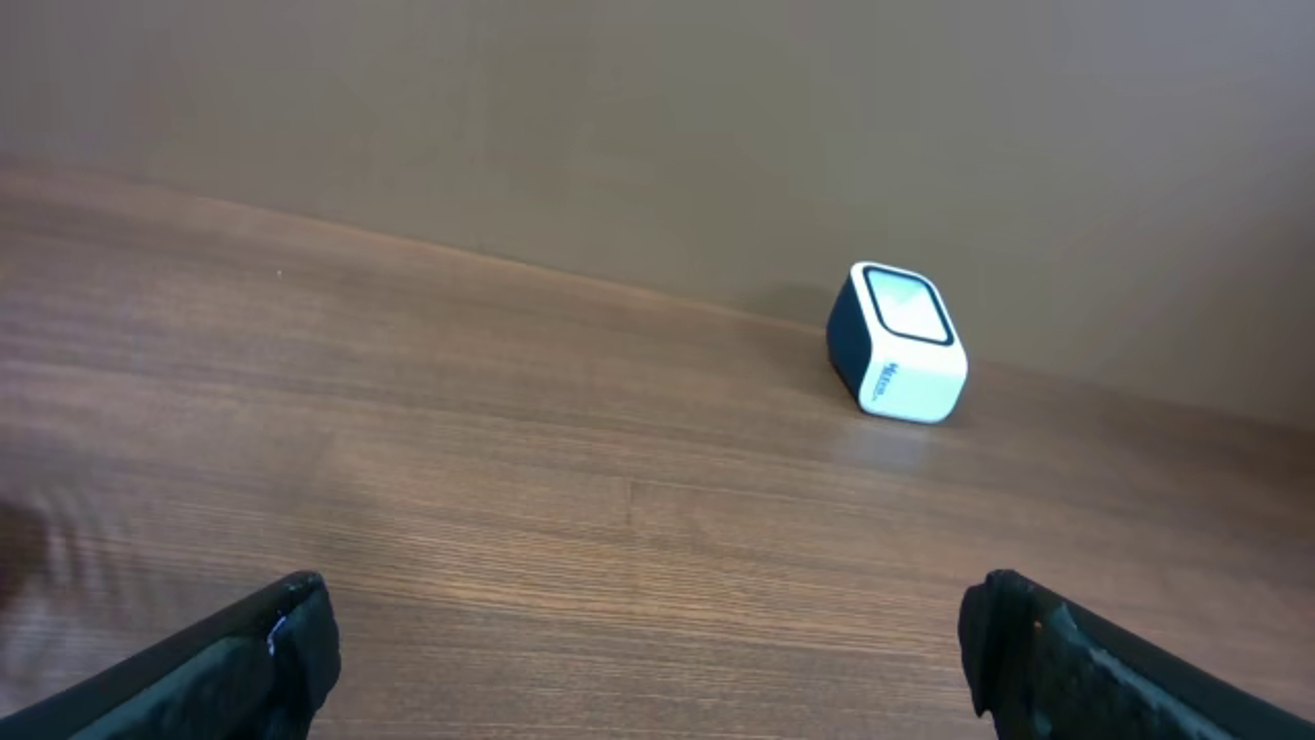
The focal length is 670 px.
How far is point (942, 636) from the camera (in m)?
0.35
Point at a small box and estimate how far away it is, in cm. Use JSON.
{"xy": [892, 340], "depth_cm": 52.4}
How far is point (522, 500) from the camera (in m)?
0.35
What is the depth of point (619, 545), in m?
0.34
